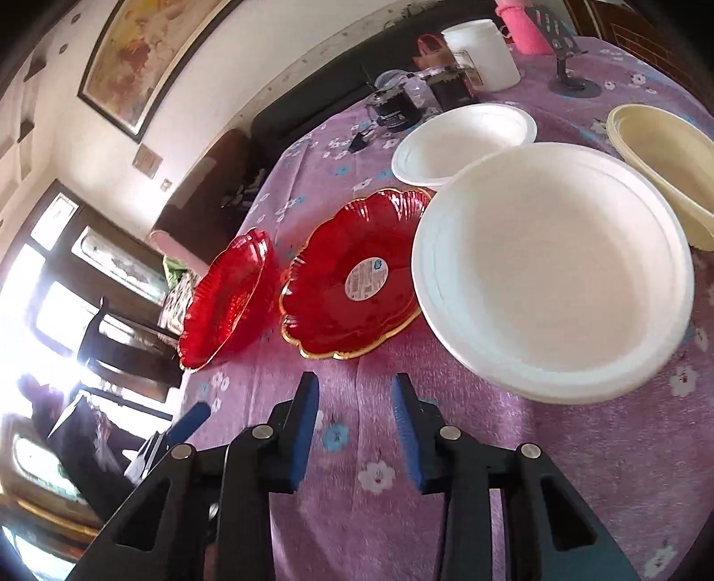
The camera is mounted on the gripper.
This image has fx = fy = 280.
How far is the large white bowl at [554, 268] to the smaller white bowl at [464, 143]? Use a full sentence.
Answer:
The real-world distance between the large white bowl at [554, 268] and the smaller white bowl at [464, 143] is approximately 17.0 cm.
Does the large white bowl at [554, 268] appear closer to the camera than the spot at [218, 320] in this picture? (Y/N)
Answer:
Y
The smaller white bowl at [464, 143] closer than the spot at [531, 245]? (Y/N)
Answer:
N
